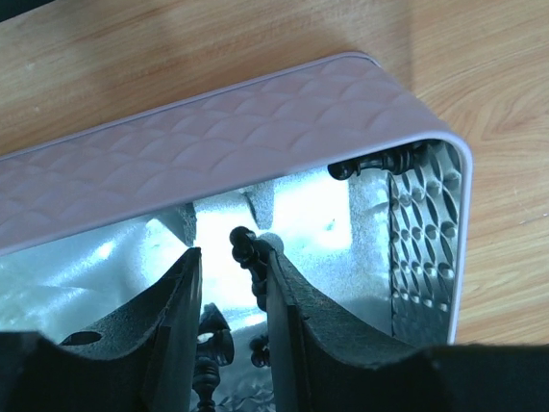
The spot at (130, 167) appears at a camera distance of 9.8 centimeters.
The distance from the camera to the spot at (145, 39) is 11.1 centimeters.
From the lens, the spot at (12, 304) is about 15.5 centimeters away.
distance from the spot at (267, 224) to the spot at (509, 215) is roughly 10.7 centimeters
